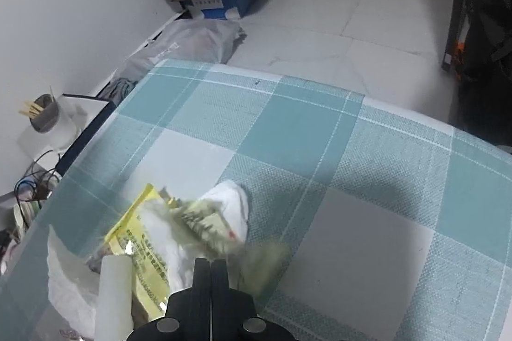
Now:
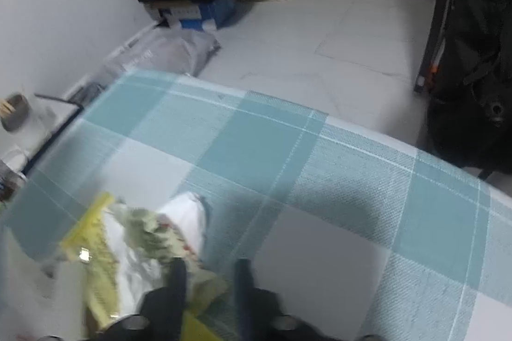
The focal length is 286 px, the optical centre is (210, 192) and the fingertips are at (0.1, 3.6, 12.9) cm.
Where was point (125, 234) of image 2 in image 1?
[170, 225]
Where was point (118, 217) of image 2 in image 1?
[162, 208]
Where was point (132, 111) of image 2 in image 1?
[167, 102]
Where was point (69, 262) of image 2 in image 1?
[113, 256]
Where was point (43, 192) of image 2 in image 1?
[83, 189]
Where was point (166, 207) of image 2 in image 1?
[207, 196]
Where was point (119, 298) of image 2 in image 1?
[169, 288]
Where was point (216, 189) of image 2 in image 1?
[259, 175]
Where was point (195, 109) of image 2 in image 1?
[231, 96]
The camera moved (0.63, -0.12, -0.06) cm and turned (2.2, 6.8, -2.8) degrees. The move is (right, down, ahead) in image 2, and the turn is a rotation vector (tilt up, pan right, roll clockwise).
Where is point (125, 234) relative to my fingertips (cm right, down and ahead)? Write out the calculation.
Match in image 1: (170, 225)
Lens distortion: small
Corrected for the turn = (170, 225) rotated by (-2.2, -6.8, 2.8) degrees = (132, 234)
Disparity in x = 132 − 125 = 7 px, too small to triangulate
Depth by eye ≈ 15.4 cm
Right of the camera = (x − centre x) × depth / focal length = (125 − 210) × 15.4 / 286 = -4.6 cm
Down from the camera = (y − centre y) × depth / focal length = (234 − 192) × 15.4 / 286 = 2.3 cm
From the fingertips = (right, down, depth) − fingertips = (-4.6, 2.3, 15.4) − (0.1, 3.6, 12.9) = (-4.7, -1.3, 2.5) cm
Between the fingers? no
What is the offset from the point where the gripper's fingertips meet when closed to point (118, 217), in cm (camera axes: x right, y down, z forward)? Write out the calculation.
Match in image 1: (162, 208)
Lens distortion: small
Corrected for the turn = (162, 208) rotated by (-2.2, -6.8, 2.8) degrees = (125, 216)
Disparity in x = 125 − 118 = 7 px, too small to triangulate
Depth by eye ≈ 16.2 cm
Right of the camera ≈ -5.4 cm
Down from the camera ≈ 1.4 cm
From the fingertips = (right, down, depth) − fingertips = (-5.4, 1.4, 16.2) − (0.1, 3.6, 12.9) = (-5.5, -2.2, 3.3) cm
Between the fingers? no
